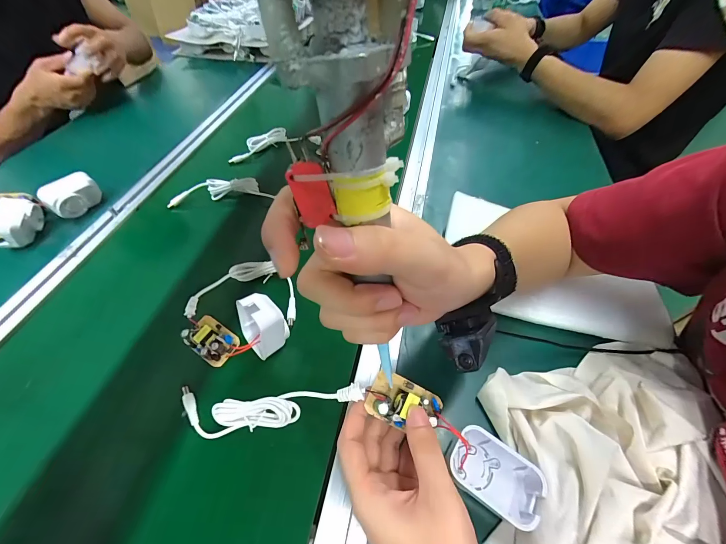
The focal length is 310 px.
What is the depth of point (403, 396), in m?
0.238
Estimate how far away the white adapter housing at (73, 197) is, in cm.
47.5
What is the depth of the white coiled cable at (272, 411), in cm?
27.6
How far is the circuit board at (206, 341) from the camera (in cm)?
33.7
